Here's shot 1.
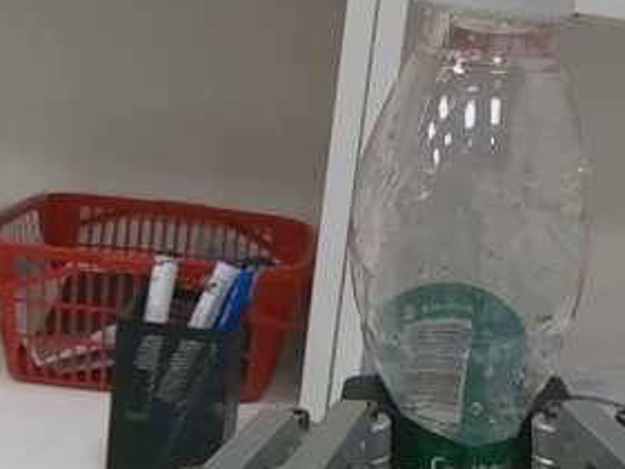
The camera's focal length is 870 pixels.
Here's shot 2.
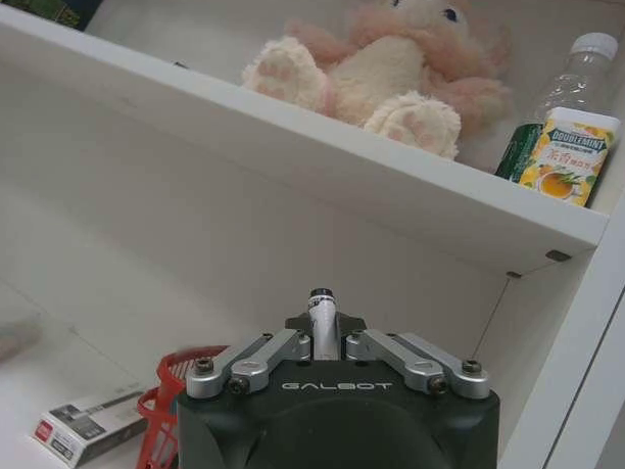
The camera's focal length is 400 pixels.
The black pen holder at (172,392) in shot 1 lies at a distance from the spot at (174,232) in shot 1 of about 282 millimetres.
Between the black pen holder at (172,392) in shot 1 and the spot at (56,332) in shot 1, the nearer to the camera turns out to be the black pen holder at (172,392) in shot 1.
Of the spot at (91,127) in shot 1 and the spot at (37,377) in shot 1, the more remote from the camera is the spot at (91,127) in shot 1.
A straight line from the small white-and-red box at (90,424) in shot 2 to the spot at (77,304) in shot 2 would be 272 millimetres long.
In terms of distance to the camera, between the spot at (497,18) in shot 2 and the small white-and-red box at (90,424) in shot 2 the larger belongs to the spot at (497,18) in shot 2.
